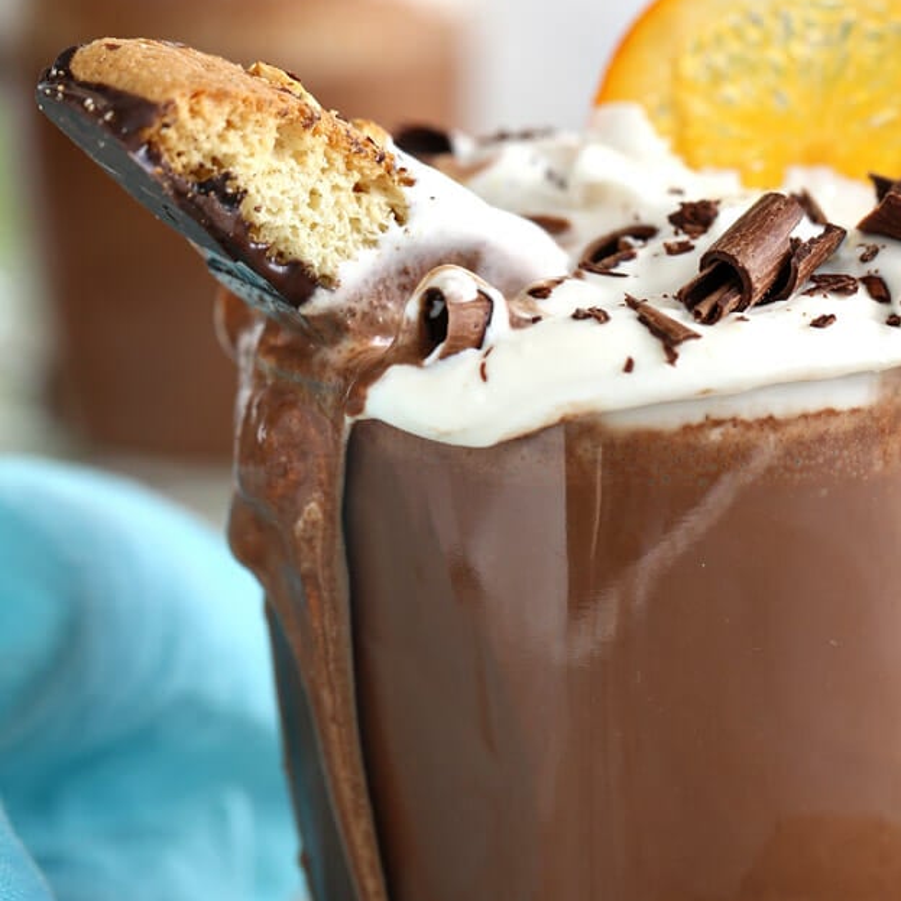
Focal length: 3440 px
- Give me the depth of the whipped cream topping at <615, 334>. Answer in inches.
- It's about 14.9 in away.
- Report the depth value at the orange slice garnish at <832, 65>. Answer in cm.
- The camera is 43.3 cm from the orange slice garnish at <832, 65>.
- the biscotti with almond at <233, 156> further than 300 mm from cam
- yes
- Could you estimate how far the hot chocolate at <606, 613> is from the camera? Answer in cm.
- Looks like 39.3 cm.
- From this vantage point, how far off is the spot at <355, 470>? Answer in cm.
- Somewhere near 40.0 cm.
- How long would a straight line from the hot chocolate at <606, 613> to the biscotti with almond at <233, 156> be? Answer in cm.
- About 6.7 cm.
